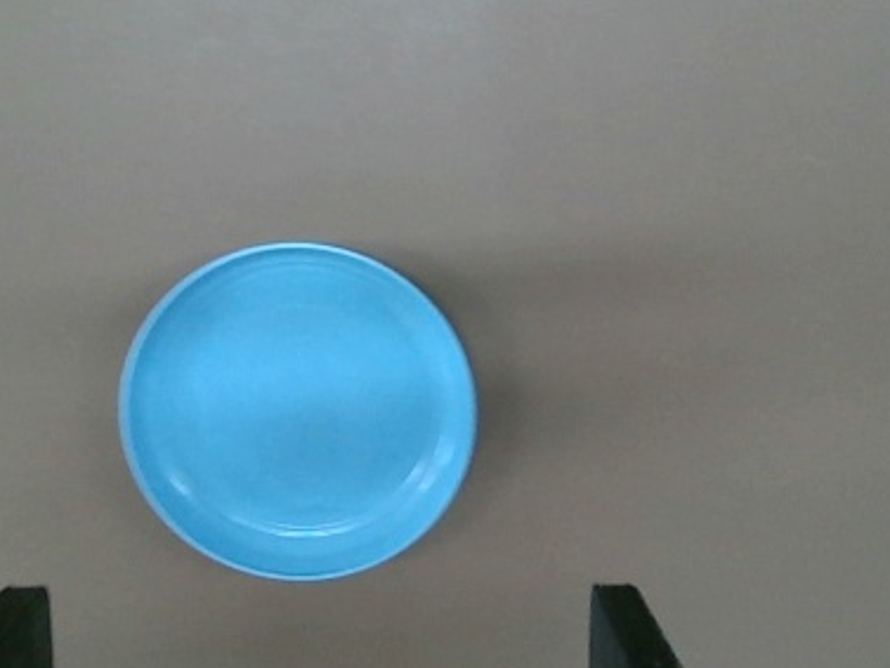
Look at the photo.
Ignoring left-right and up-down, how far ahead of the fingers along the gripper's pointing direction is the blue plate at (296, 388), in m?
0.362 metres
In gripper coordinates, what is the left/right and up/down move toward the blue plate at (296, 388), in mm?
Left: 39 millimetres, down: 45 millimetres
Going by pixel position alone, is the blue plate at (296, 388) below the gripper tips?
No
